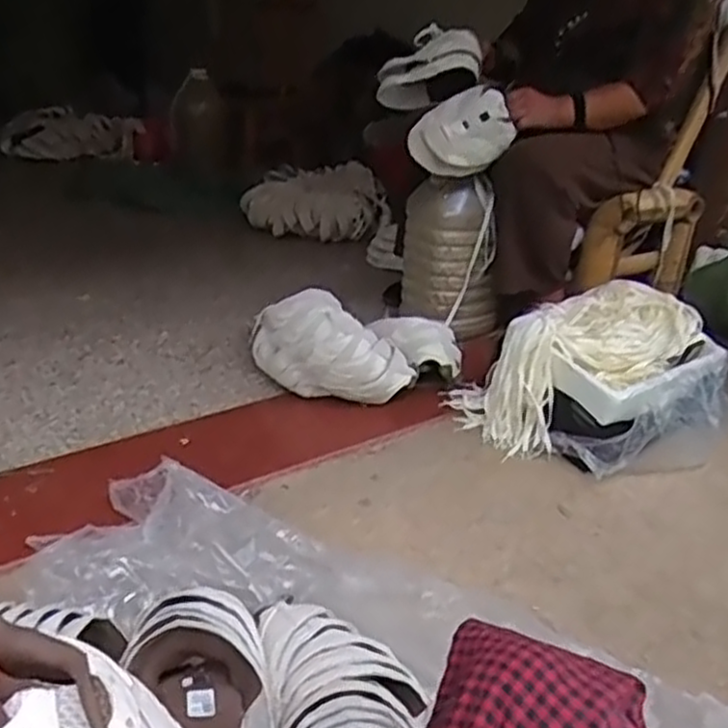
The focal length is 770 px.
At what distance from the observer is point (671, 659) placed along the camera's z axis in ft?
3.429

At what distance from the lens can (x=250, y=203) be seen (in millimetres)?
2223

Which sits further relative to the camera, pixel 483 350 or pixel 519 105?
pixel 483 350

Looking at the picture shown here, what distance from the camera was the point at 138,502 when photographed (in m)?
1.044

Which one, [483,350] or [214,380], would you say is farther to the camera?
[483,350]

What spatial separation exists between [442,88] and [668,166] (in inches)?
20.59

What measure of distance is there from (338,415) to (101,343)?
0.531 meters

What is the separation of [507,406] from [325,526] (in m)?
0.410

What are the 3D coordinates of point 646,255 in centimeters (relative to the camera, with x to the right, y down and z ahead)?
(62.4, -23.9, 171.0)

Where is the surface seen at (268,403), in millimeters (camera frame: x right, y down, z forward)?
(-167, 70, 1349)

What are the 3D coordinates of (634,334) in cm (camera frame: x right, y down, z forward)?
(49.6, -5.4, 142.1)

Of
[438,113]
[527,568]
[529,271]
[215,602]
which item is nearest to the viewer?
[215,602]

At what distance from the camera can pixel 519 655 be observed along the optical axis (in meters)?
0.482

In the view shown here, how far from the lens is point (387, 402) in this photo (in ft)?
4.572

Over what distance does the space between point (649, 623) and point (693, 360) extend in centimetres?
51.6

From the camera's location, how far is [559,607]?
108.4 centimetres

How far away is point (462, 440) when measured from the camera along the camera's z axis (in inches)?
53.68

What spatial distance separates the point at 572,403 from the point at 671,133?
0.700 m

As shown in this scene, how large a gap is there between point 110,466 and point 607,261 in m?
1.086

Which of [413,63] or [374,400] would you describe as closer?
[374,400]

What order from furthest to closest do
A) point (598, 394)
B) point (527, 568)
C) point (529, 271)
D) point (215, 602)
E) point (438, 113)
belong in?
point (529, 271), point (438, 113), point (598, 394), point (527, 568), point (215, 602)

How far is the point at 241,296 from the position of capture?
175.4cm

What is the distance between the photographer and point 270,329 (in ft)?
4.703
